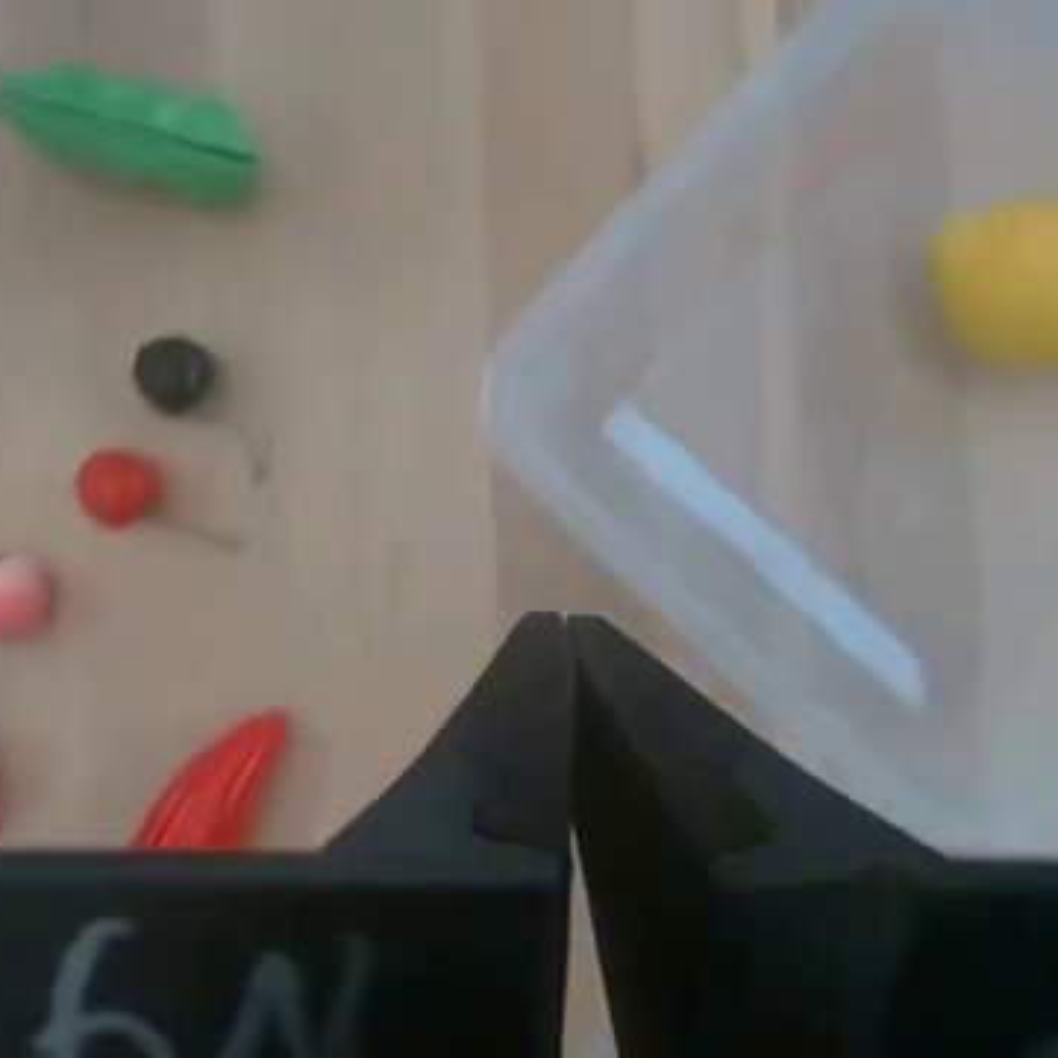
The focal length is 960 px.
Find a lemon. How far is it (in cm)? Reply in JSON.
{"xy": [1033, 260], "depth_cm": 24.2}
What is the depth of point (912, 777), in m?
0.277
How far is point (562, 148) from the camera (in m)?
0.305
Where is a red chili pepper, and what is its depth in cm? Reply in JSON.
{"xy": [201, 812], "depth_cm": 28.9}
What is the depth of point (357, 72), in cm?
31.8
